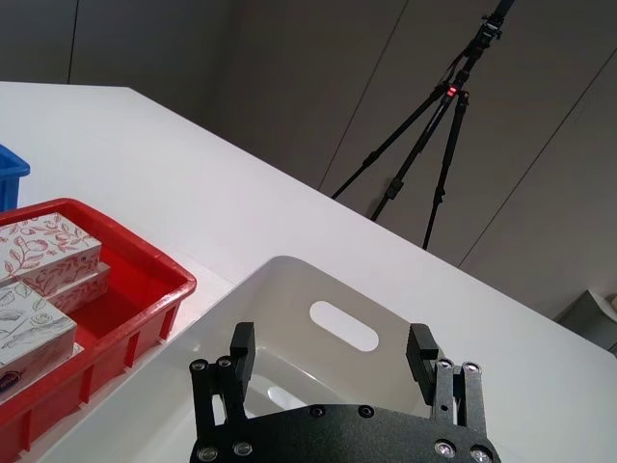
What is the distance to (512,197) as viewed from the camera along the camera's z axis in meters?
1.66

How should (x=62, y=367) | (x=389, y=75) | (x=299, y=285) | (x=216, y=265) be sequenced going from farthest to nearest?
(x=389, y=75)
(x=216, y=265)
(x=299, y=285)
(x=62, y=367)

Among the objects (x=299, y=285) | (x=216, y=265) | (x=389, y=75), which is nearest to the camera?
(x=299, y=285)

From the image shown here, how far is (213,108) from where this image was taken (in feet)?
5.99

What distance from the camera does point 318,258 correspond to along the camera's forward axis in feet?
2.33

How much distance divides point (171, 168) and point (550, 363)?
2.658 feet

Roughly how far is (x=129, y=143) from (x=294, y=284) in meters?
0.55

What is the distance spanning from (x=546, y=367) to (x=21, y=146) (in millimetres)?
976

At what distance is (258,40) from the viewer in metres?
1.61

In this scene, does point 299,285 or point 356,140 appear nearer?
point 299,285

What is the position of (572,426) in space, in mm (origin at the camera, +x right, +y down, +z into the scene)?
(402, 296, 575)

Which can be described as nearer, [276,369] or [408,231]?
[276,369]

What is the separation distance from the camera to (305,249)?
2.353 feet

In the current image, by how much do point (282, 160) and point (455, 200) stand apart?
0.83 m

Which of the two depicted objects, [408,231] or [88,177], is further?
[408,231]

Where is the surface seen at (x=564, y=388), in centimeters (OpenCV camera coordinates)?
(43.8, 26.6, 64.5)

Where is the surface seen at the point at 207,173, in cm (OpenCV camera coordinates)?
(-21.4, -12.7, 79.2)

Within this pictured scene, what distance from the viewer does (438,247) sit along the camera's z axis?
1.85m

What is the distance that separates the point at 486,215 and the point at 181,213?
1.48 m

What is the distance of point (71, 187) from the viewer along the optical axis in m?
0.58

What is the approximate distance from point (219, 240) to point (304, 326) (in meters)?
0.26

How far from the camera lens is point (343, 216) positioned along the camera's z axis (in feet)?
2.80

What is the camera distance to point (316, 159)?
70.21 inches
